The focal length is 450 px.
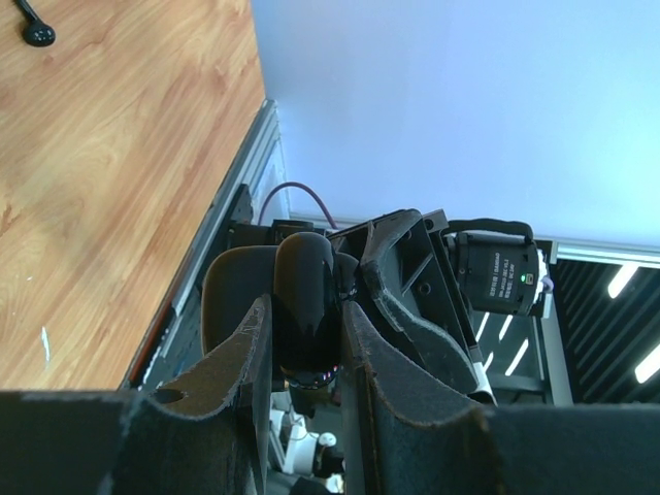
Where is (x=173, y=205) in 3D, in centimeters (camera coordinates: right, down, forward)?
(-17.2, -4.6, 48.5)

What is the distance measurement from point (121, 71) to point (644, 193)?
865 millimetres

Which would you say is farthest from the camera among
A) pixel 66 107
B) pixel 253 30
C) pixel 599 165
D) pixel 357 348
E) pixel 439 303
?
pixel 599 165

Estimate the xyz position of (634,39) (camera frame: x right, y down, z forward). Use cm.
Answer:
(42.7, -29.1, 63.8)

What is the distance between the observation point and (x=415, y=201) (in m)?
0.915

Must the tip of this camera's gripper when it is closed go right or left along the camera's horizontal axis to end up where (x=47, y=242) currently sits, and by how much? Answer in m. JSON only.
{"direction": "left", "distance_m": 0.194}

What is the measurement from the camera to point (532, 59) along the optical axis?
679 millimetres

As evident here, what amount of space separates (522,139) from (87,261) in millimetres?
704

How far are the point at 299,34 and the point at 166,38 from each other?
1.053 feet

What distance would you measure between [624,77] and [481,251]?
1.836ft

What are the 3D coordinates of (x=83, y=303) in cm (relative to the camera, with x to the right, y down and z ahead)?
(-20.0, 4.6, 35.1)

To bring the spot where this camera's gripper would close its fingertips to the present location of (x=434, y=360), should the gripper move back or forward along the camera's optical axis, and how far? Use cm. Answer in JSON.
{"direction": "forward", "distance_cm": 6.5}

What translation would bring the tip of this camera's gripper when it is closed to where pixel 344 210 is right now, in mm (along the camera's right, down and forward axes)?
(38, -97, 819)

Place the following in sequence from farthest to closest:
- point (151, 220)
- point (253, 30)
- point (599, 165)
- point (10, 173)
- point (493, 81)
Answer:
point (599, 165)
point (493, 81)
point (253, 30)
point (151, 220)
point (10, 173)

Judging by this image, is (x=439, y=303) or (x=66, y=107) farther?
(x=66, y=107)

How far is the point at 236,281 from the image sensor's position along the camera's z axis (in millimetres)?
155

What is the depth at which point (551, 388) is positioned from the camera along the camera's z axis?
3.804m

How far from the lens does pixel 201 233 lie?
563 mm

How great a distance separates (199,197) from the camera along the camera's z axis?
0.547 m

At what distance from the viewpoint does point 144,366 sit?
458 mm

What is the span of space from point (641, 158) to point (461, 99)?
325 millimetres

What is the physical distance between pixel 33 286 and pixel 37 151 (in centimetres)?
9.2

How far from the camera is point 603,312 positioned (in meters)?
3.517

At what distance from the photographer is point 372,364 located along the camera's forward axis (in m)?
0.090

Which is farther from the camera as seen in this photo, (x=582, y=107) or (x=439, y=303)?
(x=582, y=107)

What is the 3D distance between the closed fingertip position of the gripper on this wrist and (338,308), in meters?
0.013
